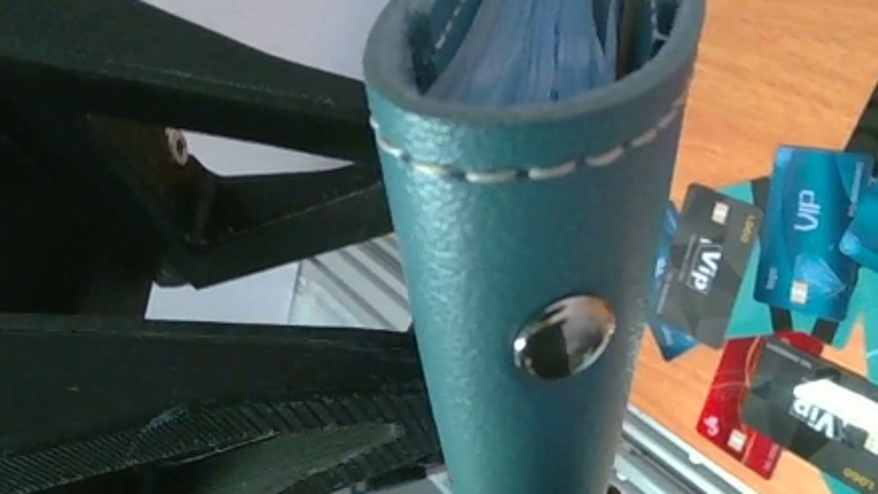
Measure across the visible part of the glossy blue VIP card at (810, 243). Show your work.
True size ≈ 8.5 cm
Opposite edges: (801, 312), (824, 151)
Size in pixels = sqrt((824 - 801)^2 + (312 - 151)^2) = 163 px
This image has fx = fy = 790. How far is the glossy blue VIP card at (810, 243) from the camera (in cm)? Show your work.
Depth = focal length * true size / size in pixels = 790 * 8.5 / 163 = 41.2 cm
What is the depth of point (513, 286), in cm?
4.7
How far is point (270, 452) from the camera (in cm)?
11.2
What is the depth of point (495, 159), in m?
0.041
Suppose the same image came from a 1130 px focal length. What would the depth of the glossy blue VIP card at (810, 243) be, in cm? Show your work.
Depth = focal length * true size / size in pixels = 1130 * 8.5 / 163 = 58.9 cm
